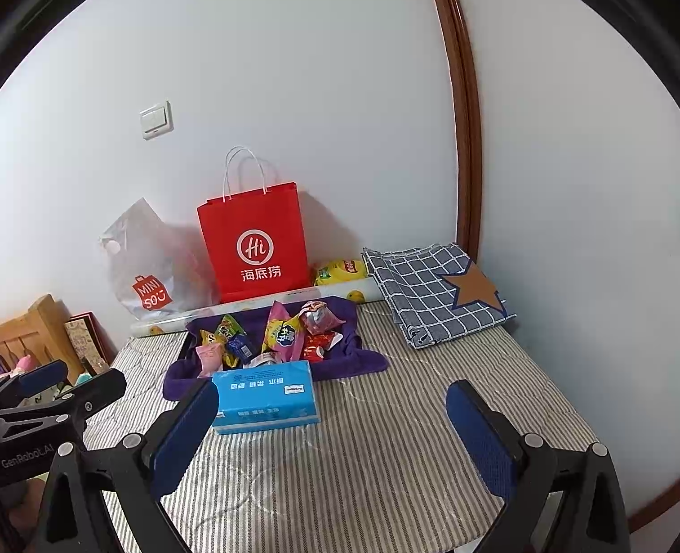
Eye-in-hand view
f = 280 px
camera to the yellow chip bag at <340, 272> distance pls
Use cm.

The camera is 70.0 centimeters from the yellow chip bag at <340, 272>.

Identify the one closer to the camera: the red paper bag at <256, 242> or the blue tissue pack at <265, 397>.

That's the blue tissue pack.

Along the viewing direction, how far away is the spot at <361, 528>? Use cm.

Roughly 20.5 centimeters.

which one is more distant the spot at <491, 444> or the grey plastic shopping bag at <151, 265>

the grey plastic shopping bag at <151, 265>

So how far away from us is the star at <476, 288> in this picture? Use cm.

Depth: 57.9 centimeters.

I'm trying to tell which is farther from the camera, the spot at <534, 112> or the spot at <305, 89>.

Farther: the spot at <305, 89>

Depth to the purple cloth at <360, 359>, please. Use cm.

The camera is 43.3 centimeters from the purple cloth at <360, 359>.

How distant is the blue tissue pack at <265, 397> from the purple cloth at <360, 359>? Use cm.

About 16.8 centimeters, straight-line.

